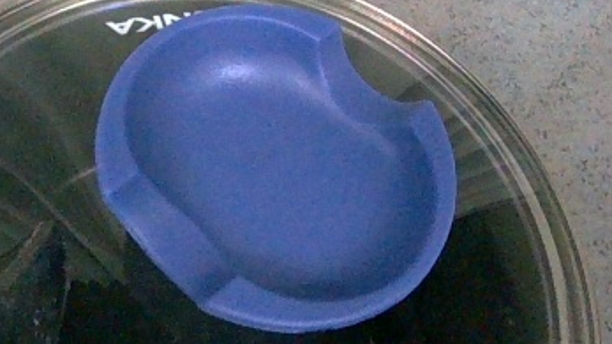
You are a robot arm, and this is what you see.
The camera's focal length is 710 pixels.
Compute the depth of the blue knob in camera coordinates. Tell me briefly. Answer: Roughly 12.1 cm from the viewpoint.
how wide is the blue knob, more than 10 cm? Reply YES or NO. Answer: NO.
